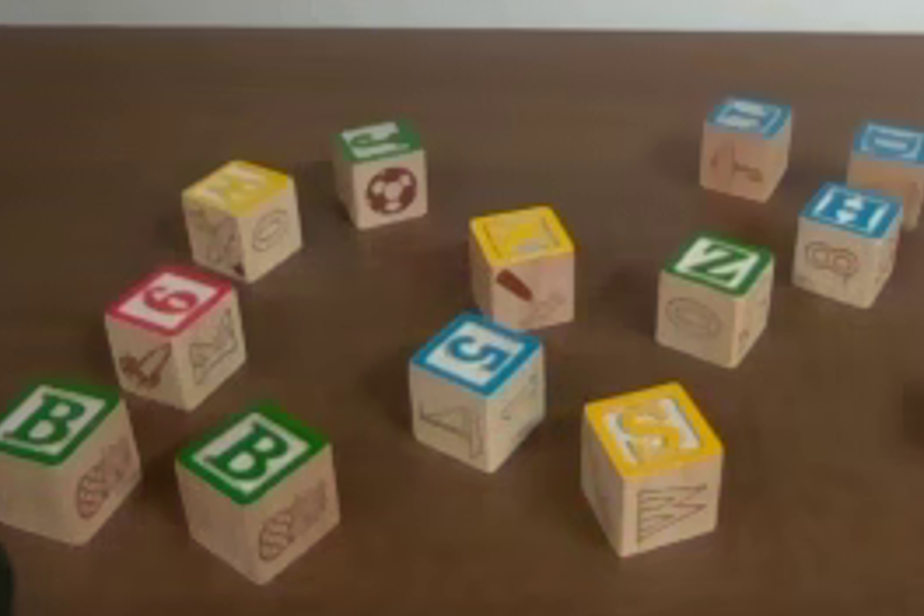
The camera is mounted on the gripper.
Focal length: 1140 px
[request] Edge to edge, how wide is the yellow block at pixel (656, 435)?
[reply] 2.8 cm
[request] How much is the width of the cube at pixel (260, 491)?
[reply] 4.2 cm
